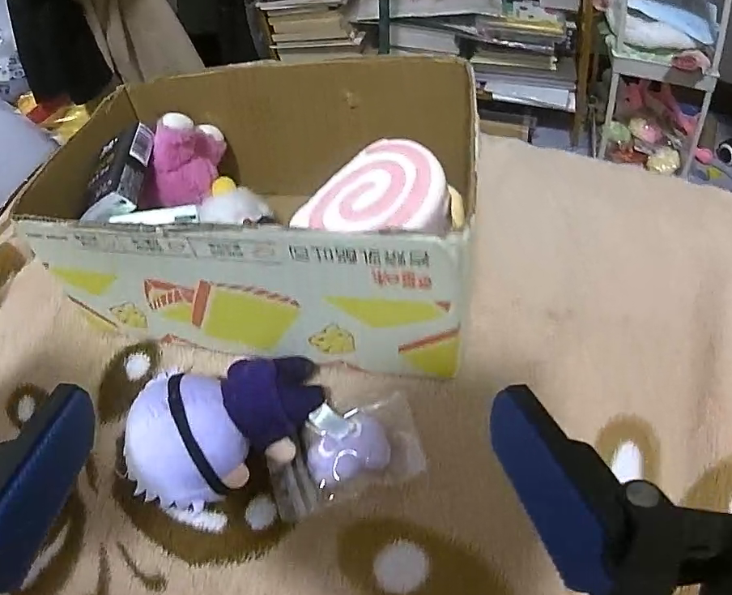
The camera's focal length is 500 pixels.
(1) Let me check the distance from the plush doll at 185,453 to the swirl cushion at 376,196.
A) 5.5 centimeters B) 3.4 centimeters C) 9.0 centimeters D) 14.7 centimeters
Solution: D) 14.7 centimeters
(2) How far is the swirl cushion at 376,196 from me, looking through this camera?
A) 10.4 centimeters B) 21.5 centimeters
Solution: B) 21.5 centimeters
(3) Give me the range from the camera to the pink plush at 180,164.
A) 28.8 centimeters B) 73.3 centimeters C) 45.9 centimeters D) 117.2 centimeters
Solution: A) 28.8 centimeters
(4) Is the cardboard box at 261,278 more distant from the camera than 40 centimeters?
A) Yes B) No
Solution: B) No
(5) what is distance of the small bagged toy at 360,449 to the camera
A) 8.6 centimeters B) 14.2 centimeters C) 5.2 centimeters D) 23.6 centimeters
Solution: D) 23.6 centimeters
